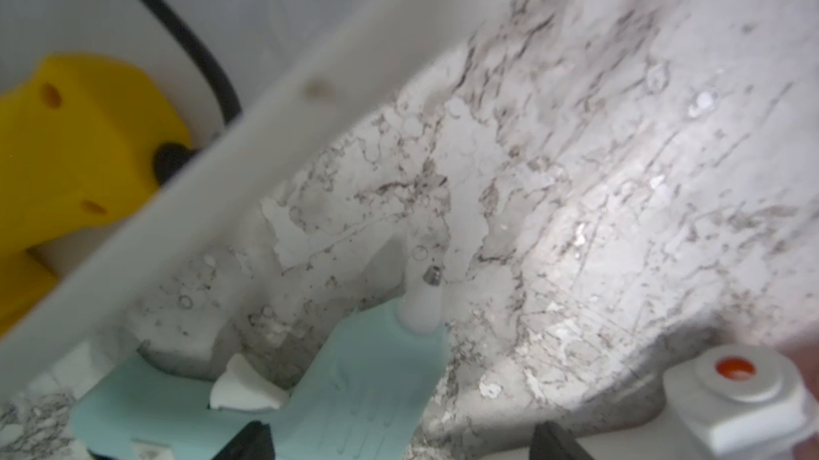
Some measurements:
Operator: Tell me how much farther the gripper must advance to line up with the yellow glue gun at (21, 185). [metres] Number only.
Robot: 0.012
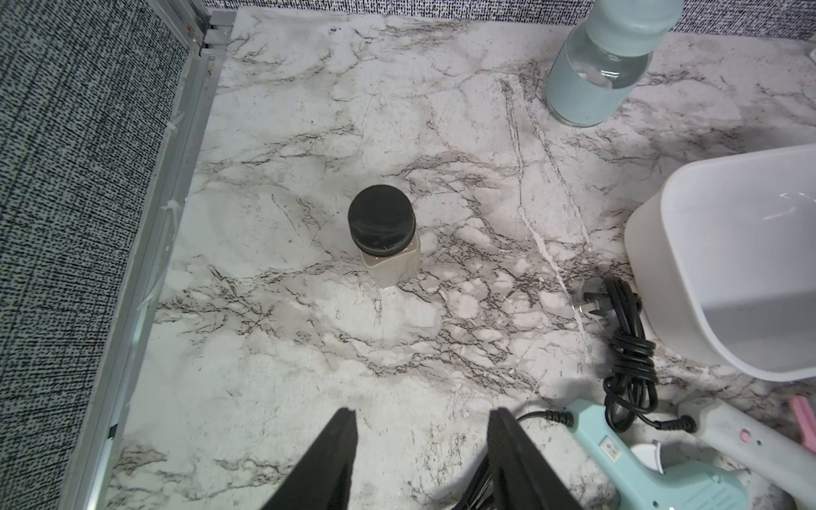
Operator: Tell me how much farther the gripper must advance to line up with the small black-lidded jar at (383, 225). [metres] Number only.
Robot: 0.105
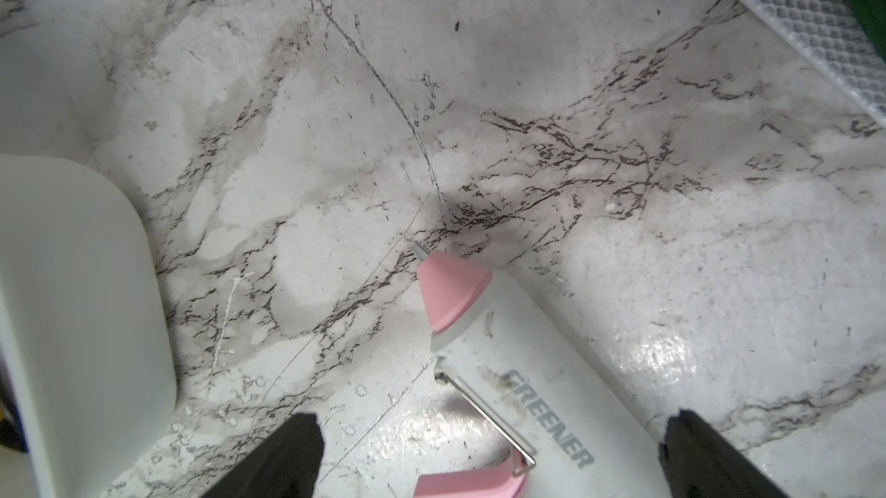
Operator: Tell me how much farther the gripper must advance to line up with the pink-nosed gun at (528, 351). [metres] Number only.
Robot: 0.041
